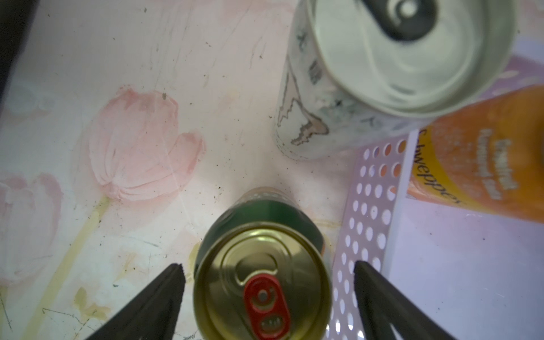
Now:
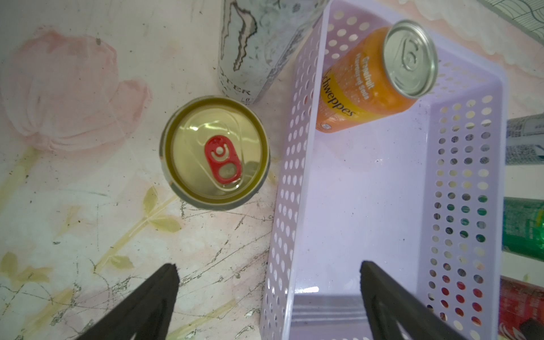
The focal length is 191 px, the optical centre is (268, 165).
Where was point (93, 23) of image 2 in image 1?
[161, 78]
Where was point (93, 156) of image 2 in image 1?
[150, 207]
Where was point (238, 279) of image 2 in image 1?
out of view
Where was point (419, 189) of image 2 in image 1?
out of view
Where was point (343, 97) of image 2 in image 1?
[447, 180]
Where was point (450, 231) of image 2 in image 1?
out of view
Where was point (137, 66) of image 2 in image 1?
[195, 118]
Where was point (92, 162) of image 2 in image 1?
[149, 213]
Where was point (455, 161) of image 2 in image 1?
out of view
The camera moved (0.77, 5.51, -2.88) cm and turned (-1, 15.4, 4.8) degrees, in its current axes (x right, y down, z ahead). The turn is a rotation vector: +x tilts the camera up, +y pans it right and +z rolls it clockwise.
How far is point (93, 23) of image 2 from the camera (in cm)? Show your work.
In image 1: (161, 78)
Lens distortion: small, but non-square pixels can throw off triangulation
Depth by eye ≈ 18.4 cm
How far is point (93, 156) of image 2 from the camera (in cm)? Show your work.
In image 1: (150, 207)
Lens distortion: small
Corrected for the turn = (150, 207) rotated by (1, -15.4, -4.8) degrees = (69, 228)
Parallax in y = 228 − 156 = 72 px
Pixels from centre = 228 − 165 = 63 px
Depth = (focal length × move down − pixels from centre × move ahead) ÷ parallax = (191 × 5.51 − 63 × (-2.88)) ÷ 72 = (1052.41 − (-181.44)) ÷ 72 = 1233.85 ÷ 72 = 17.1 cm
